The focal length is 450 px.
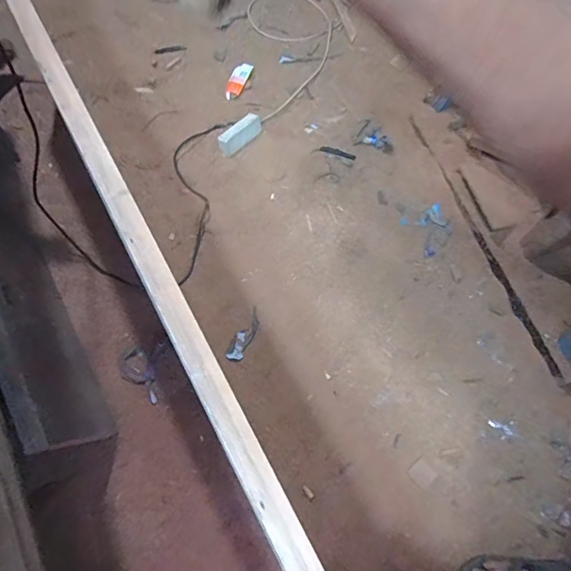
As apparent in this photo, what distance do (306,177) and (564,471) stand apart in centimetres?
101.8

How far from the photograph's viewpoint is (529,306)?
1180 millimetres

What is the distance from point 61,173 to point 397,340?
1069mm

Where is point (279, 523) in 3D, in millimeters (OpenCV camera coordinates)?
(-7, 249, 470)

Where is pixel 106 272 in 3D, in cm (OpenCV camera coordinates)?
(-47.1, -3.4, 118.2)

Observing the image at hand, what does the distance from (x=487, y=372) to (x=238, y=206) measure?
80.9 cm

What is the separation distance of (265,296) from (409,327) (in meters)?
0.387

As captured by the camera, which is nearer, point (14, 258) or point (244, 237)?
point (14, 258)

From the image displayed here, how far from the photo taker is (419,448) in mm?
1060

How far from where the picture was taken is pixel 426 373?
1135mm

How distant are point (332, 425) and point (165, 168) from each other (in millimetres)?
885

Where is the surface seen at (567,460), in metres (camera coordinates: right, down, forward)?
(0.675, 0.421, 1.077)

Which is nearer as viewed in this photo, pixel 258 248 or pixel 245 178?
pixel 258 248

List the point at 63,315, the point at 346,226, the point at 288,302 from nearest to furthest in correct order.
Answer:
the point at 63,315, the point at 288,302, the point at 346,226

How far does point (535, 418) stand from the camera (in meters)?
1.107

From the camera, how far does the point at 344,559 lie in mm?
951

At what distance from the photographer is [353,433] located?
1.060 m

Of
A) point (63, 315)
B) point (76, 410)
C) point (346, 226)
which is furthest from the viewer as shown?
point (346, 226)

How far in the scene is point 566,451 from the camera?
3.554 ft

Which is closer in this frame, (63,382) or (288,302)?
(63,382)

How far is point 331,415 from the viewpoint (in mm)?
1072

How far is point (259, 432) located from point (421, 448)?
1.258 ft

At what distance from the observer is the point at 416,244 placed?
50.48 inches
